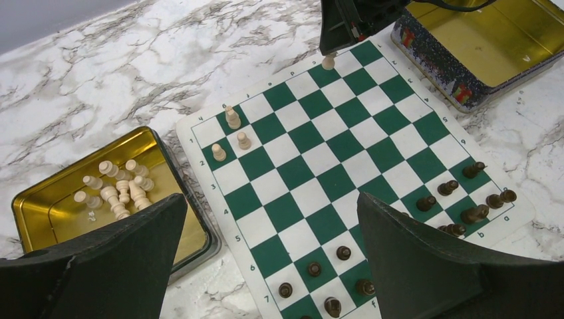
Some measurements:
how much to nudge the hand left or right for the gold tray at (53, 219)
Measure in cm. 28.1 cm left
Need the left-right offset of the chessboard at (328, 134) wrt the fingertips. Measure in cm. 6.7 cm right
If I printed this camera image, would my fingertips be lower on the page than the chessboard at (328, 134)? yes
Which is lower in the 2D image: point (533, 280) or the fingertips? point (533, 280)
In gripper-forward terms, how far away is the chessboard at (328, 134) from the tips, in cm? 19.4 cm
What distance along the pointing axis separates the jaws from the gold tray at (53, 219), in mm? 96 mm
